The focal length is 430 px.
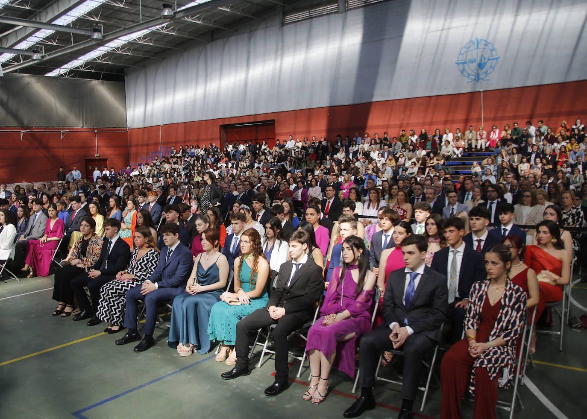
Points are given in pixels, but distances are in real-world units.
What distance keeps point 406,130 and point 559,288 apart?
13.3 m

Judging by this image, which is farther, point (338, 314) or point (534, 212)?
point (534, 212)

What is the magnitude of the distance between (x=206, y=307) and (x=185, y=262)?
27.3 inches

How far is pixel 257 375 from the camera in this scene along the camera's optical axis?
4066mm

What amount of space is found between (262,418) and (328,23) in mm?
18008

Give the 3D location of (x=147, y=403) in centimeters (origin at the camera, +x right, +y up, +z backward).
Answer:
(-124, -165, -362)

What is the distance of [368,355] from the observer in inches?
135

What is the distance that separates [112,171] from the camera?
82.8 ft

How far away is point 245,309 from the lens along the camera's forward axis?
14.4 ft

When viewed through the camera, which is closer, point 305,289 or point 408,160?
point 305,289

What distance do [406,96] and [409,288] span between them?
47.0ft

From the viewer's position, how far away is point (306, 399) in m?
3.57

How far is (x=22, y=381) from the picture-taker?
4.10 meters

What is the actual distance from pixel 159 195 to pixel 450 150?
9746mm

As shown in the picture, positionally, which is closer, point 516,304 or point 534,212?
point 516,304

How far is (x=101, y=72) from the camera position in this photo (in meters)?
27.9

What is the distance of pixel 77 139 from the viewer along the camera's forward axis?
27.1 metres

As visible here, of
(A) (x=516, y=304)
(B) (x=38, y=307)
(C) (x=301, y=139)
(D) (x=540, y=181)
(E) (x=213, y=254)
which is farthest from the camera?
(C) (x=301, y=139)

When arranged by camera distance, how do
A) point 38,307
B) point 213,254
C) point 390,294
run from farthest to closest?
point 38,307, point 213,254, point 390,294

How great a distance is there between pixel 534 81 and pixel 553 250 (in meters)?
12.0

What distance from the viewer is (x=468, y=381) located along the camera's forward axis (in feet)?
10.3

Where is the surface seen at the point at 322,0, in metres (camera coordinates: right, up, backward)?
(1.26, 9.12, -18.58)

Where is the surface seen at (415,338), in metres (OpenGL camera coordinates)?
(0.97, -1.03, -3.39)
